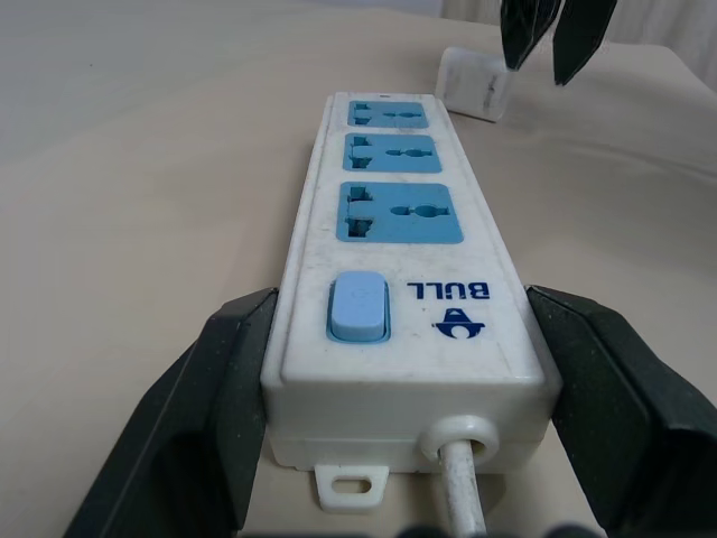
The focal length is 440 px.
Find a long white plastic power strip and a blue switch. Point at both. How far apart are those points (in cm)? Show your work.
Long white plastic power strip: pixel (407, 350), depth ≈ 8.4 cm
Blue switch: pixel (360, 297), depth ≈ 9.0 cm
Offset across the image ≈ 1.3 cm
Depth offset = 9.0 - 8.4 = 0.6 cm
Straight-line distance = sqrt(offset across the image^2 + depth offset^2) = sqrt(1.3^2 + 0.6^2) = 1.4 cm
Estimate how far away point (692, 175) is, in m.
0.241
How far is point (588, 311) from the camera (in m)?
0.078
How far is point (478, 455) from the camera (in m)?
0.089
